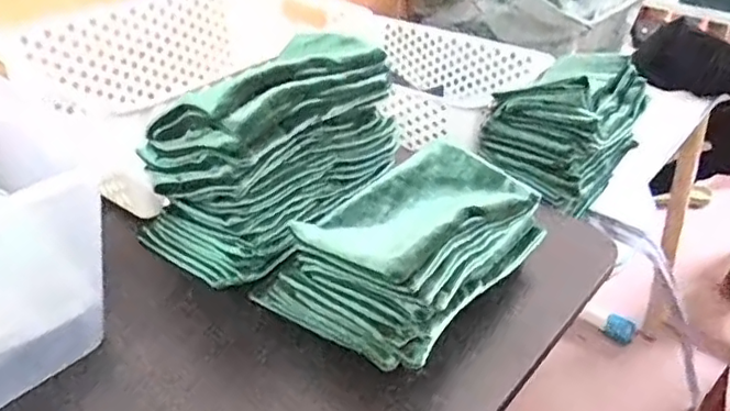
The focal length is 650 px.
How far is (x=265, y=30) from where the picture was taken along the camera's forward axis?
2.605 feet

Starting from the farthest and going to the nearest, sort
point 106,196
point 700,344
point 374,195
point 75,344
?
point 700,344 > point 106,196 > point 374,195 > point 75,344

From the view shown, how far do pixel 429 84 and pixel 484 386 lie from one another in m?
0.455

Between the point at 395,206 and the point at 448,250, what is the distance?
0.230 feet

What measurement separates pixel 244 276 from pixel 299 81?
145 mm

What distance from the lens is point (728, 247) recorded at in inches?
85.33

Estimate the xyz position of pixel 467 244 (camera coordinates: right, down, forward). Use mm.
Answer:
(69, 26, 433)

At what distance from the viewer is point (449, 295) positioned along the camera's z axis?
401 mm

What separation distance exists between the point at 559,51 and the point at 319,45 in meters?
0.468

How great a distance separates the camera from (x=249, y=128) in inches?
16.23

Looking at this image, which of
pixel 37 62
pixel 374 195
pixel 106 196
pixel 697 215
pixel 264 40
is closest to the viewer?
pixel 374 195

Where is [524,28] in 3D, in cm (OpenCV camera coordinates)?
(22.3, -24.8, 90.5)

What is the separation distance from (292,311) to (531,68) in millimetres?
538

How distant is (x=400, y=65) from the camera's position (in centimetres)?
96.5

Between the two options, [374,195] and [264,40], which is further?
[264,40]

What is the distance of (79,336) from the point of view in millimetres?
410

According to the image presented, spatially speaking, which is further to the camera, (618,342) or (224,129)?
(618,342)

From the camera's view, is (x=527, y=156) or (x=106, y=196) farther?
(x=527, y=156)

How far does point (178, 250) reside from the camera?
50.2 cm

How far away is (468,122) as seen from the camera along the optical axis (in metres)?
0.701

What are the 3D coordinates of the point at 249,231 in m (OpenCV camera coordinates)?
(-0.082, 0.018, 0.459)

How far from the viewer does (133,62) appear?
0.678 meters

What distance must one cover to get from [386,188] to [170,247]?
0.175 meters
